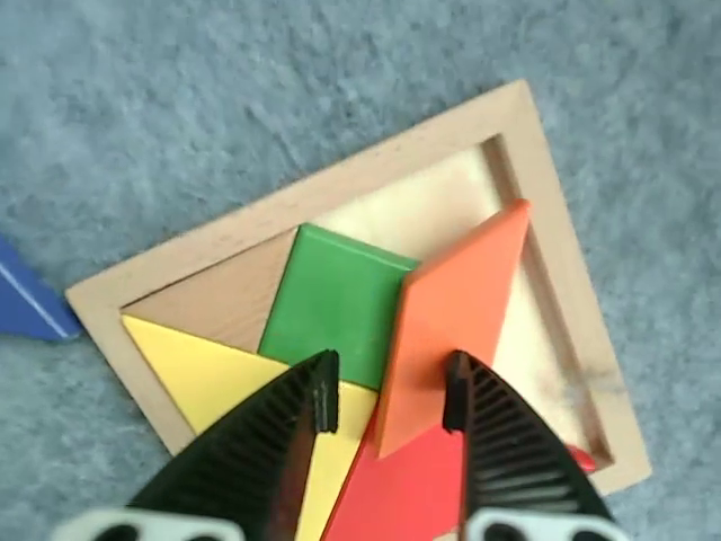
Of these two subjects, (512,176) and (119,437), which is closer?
(512,176)

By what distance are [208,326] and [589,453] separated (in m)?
0.117

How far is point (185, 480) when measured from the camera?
0.082 m

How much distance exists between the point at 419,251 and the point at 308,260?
30 millimetres

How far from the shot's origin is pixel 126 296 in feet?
0.409

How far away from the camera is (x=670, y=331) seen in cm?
14.6

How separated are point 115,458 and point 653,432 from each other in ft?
0.525

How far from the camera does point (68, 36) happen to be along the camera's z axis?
11.5cm

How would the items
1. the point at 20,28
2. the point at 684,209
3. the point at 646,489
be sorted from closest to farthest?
the point at 20,28 → the point at 684,209 → the point at 646,489

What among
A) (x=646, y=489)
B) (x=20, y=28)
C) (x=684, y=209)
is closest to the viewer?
(x=20, y=28)

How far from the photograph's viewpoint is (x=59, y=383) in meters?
0.139

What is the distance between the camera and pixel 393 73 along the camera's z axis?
0.122 m

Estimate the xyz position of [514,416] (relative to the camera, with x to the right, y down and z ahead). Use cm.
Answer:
(2.7, 2.8, 9.9)

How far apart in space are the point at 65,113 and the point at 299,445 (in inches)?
3.70

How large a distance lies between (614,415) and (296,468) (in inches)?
3.68

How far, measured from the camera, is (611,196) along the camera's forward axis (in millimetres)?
134

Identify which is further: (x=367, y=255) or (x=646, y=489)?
(x=646, y=489)

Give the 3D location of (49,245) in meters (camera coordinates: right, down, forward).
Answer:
(-0.082, -0.007, 0.129)

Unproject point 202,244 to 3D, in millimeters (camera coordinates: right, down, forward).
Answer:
(-41, -6, 122)

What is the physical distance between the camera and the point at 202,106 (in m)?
0.121

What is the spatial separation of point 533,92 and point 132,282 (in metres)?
0.108

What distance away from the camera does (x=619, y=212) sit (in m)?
0.135

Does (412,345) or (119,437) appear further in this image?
(119,437)
